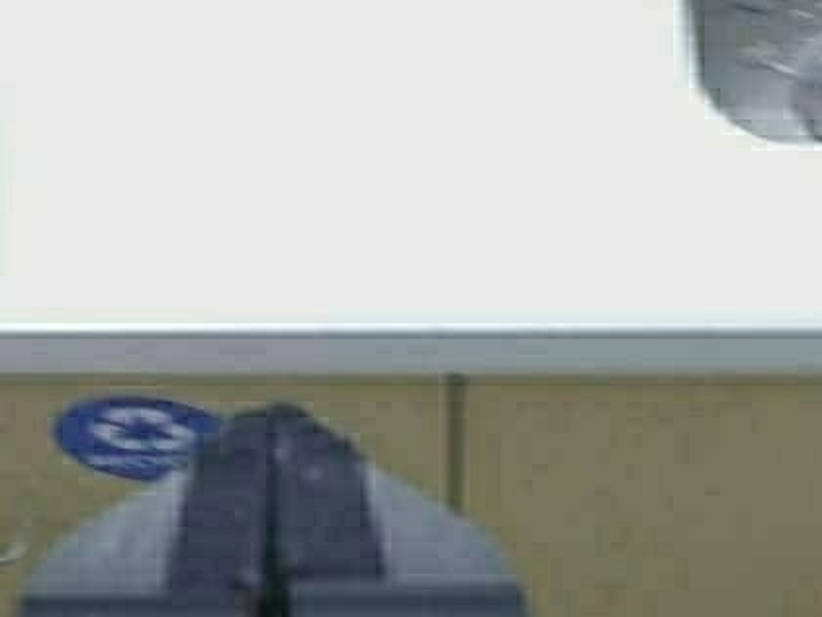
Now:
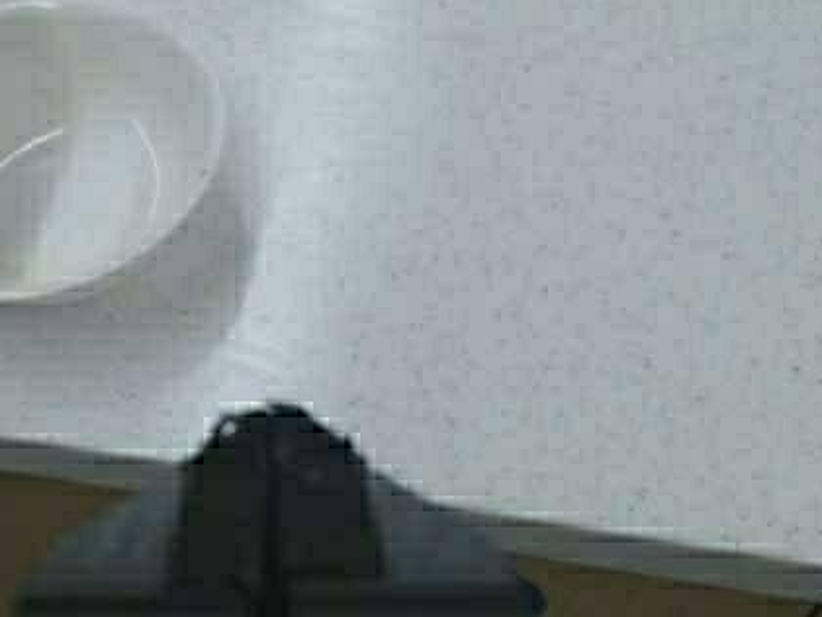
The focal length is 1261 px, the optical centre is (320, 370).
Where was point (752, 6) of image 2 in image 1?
out of view
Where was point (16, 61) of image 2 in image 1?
out of view
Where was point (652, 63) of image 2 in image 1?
out of view
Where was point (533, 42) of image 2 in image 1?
out of view
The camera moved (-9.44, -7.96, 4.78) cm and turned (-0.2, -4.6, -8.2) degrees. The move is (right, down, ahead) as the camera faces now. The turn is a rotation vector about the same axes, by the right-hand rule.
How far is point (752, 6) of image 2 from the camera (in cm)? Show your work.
Match in image 1: out of view, so can't triangulate
Depth: about 51.0 cm
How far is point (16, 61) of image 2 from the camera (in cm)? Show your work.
Match in image 1: out of view, so can't triangulate
Depth: about 48.9 cm
